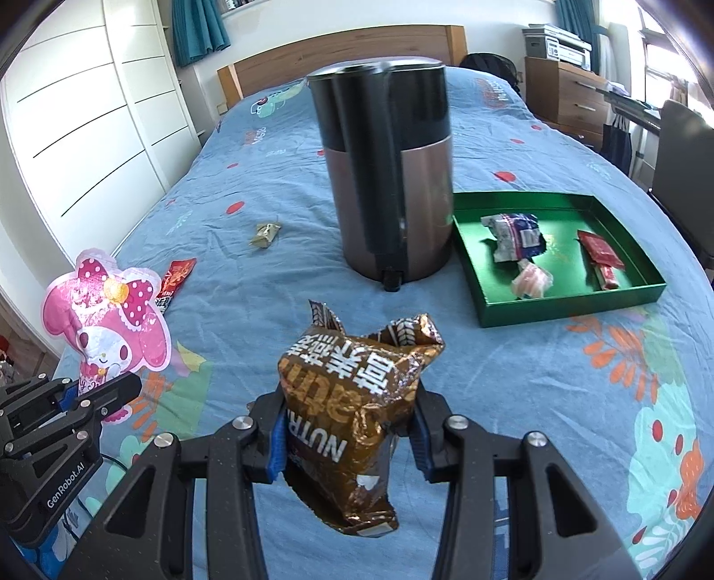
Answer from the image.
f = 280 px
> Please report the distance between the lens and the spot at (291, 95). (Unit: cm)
102.3 centimeters
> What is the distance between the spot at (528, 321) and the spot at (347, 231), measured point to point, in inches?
8.6 inches
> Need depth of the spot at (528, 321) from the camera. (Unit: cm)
22.7 centimeters
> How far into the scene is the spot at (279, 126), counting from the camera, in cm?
102.5 centimeters
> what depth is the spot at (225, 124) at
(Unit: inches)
43.8 inches
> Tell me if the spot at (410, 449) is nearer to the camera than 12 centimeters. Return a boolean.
False
